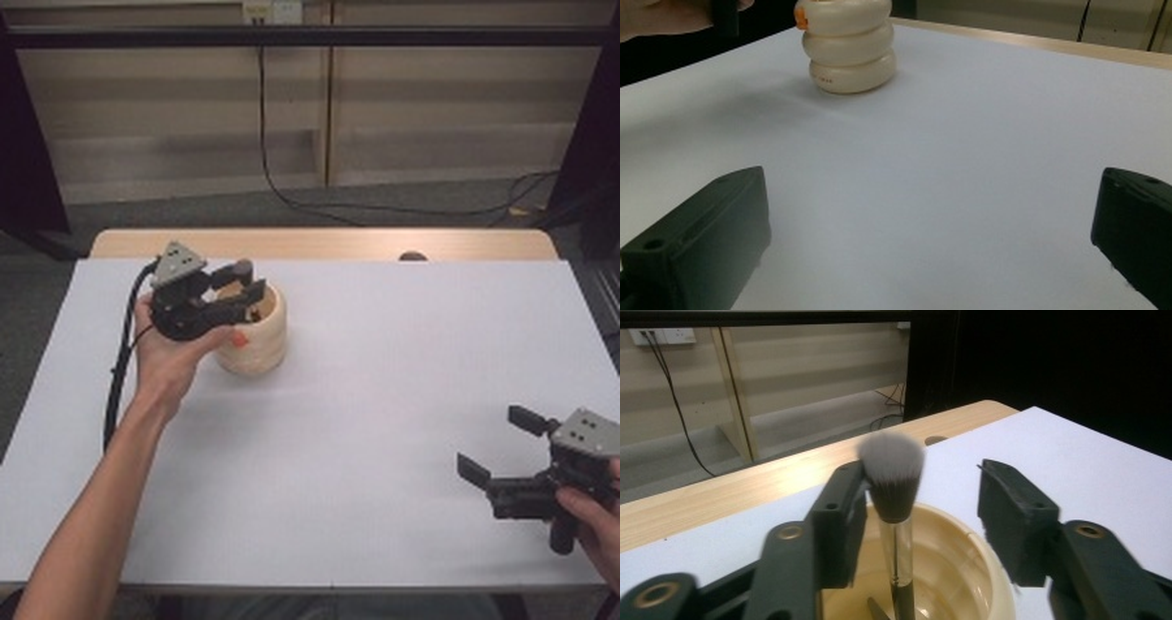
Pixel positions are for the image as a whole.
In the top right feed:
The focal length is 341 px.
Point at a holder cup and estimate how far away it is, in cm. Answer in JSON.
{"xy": [845, 40], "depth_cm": 34.2}
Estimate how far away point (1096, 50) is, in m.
0.457
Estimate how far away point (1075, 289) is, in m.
0.174
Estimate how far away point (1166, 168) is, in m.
0.236
